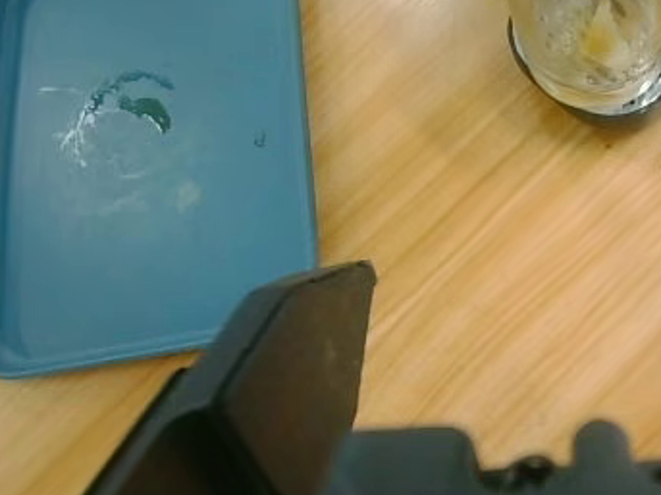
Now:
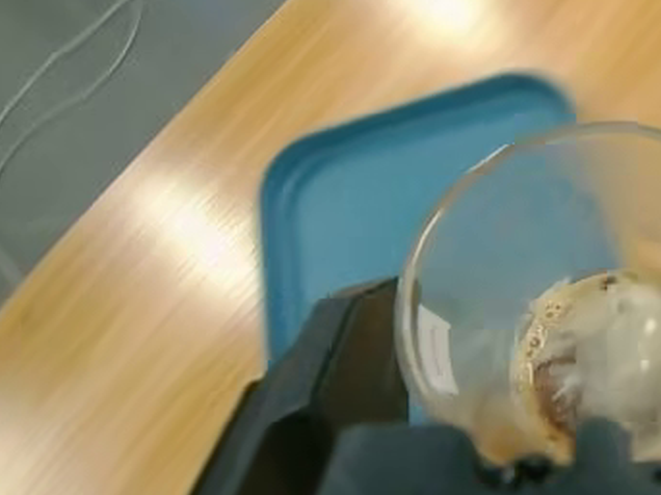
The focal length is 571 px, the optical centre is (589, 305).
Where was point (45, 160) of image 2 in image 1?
out of view
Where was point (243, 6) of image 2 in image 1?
out of view
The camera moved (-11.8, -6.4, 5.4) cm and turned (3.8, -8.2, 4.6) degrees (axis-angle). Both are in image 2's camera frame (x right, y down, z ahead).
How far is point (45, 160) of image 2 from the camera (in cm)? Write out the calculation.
In image 1: out of view, so can't triangulate
Depth ≈ 139.4 cm
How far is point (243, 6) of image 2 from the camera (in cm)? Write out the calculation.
In image 1: out of view, so can't triangulate
Depth ≈ 140.2 cm
